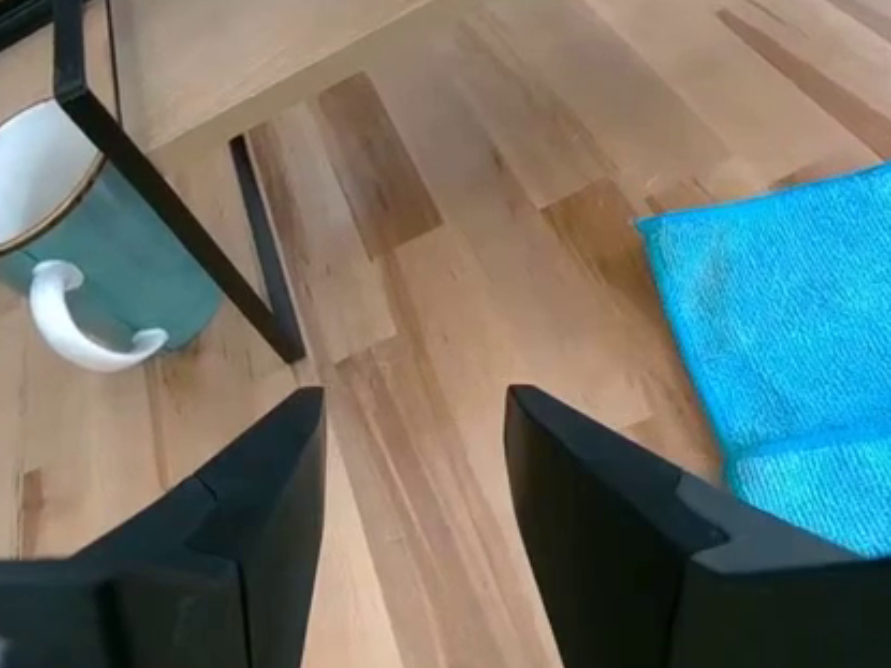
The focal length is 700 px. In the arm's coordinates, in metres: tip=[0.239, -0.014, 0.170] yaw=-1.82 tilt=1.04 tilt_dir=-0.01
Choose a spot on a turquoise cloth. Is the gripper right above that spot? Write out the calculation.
Turquoise cloth: pixel (844, 284)
Going straight down, the gripper lands at: (578, 633)
Gap right in the image: about 0.122 m
Gap up in the image: about 0.115 m
Image right, in the arm's axes = (cos(yaw), sin(yaw)) = (cos(-1.82), sin(-1.82)) = (-0.247, -0.969)
Image up, in the arm's axes = (-sin(yaw), cos(yaw)) = (0.969, -0.247)
Move = gap right * image right + gap up * image up = 0.122 * (-0.247, -0.969) + 0.115 * (0.969, -0.247) = (0.081, -0.147) m
Goal = tip + move = (0.239, -0.014) + (0.081, -0.147) = (0.320, -0.161) m
Distance to move = sqrt(0.081^2 + (-0.147)^2) = 0.168 m
Lined up (within 0.02 m)? 0.168 >= 0.02, so no
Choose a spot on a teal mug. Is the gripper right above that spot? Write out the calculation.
Teal mug: pixel (61, 220)
Going straight down, the gripper lands at: (578, 633)
Gap right in the image: about -0.170 m
Gap up in the image: about 0.150 m
Image right, in the arm's axes = (cos(yaw), sin(yaw)) = (cos(-1.82), sin(-1.82)) = (-0.247, -0.969)
Image up, in the arm's axes = (-sin(yaw), cos(yaw)) = (0.969, -0.247)
Move = gap right * image right + gap up * image up = -0.170 * (-0.247, -0.969) + 0.150 * (0.969, -0.247) = (0.187, 0.128) m
Goal = tip + move = (0.239, -0.014) + (0.187, 0.128) = (0.426, 0.114) m
Distance to move = sqrt(0.187^2 + 0.128^2) = 0.227 m
Lined up (within 0.02 m)? 0.227 >= 0.02, so no
